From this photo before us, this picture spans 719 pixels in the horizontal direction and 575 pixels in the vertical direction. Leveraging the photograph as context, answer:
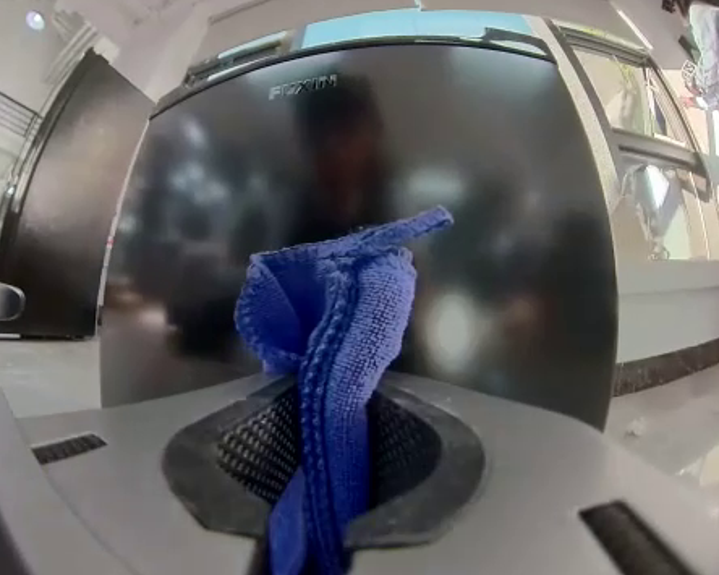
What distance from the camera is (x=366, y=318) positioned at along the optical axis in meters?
0.081

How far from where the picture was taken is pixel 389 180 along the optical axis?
0.394 feet

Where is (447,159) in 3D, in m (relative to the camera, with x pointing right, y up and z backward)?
(0.049, 0.066, -0.117)

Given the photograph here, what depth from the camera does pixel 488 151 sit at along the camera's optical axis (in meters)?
0.114

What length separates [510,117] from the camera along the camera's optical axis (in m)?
0.113

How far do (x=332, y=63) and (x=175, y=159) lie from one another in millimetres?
146

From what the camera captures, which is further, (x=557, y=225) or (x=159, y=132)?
(x=159, y=132)

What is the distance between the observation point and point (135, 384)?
0.482 feet

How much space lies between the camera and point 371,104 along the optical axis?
12.2cm

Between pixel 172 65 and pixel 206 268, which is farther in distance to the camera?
pixel 172 65

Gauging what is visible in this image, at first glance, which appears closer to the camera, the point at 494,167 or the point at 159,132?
the point at 494,167

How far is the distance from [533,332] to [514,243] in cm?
4.5

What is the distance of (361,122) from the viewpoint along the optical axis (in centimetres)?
12.2

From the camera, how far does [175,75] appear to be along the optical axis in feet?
3.557

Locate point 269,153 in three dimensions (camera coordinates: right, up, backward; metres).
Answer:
(-0.055, 0.083, -0.130)

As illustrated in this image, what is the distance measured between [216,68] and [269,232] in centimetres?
213.4

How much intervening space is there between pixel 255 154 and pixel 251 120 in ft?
0.102

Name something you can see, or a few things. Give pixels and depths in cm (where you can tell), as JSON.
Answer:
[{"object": "blue cloth", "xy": [332, 313]}, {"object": "black mini fridge", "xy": [488, 203], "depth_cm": 11.4}]
